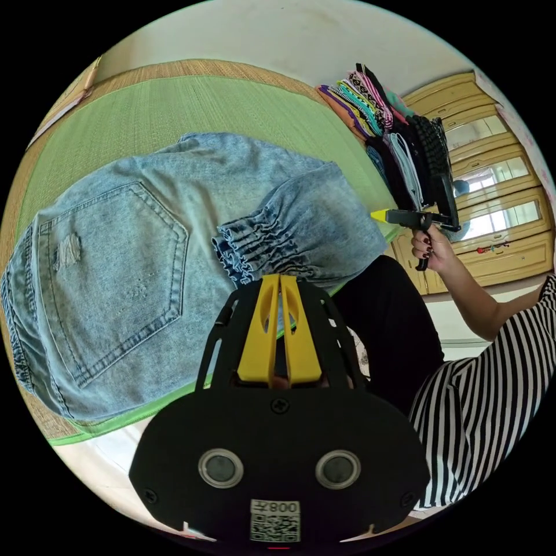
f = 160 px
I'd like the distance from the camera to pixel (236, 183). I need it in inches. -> 8.8 inches
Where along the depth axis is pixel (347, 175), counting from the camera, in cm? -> 42.5 centimetres
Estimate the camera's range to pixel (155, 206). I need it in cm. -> 15.2 centimetres
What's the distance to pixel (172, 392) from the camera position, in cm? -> 14.1 centimetres
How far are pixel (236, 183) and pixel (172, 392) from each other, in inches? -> 11.9 inches
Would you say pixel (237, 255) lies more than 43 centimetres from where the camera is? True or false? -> false
